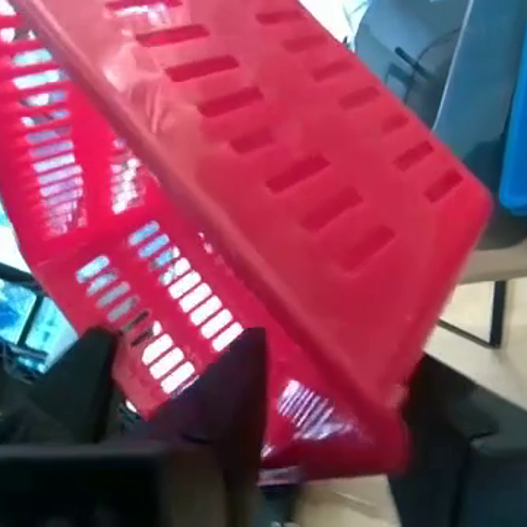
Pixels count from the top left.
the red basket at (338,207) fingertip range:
0.035 m
